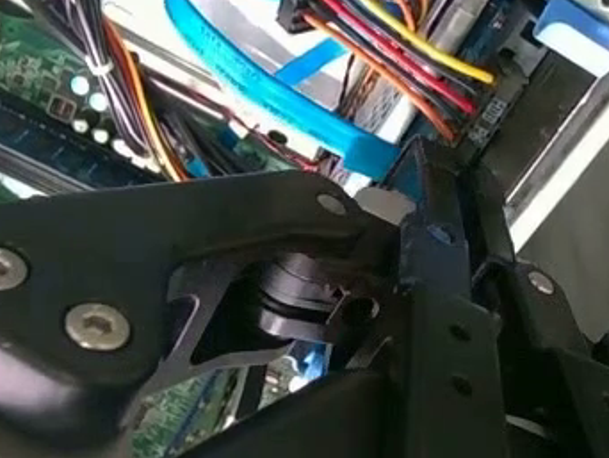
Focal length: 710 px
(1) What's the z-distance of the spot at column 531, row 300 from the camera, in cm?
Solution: 12.0 centimetres
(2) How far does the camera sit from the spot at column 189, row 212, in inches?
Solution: 3.9 inches
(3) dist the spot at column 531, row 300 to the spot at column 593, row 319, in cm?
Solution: 12.7 centimetres
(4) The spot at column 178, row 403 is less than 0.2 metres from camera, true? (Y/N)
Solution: N
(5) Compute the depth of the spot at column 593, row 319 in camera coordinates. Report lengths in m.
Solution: 0.231 metres
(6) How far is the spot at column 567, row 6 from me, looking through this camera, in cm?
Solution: 13.5 centimetres
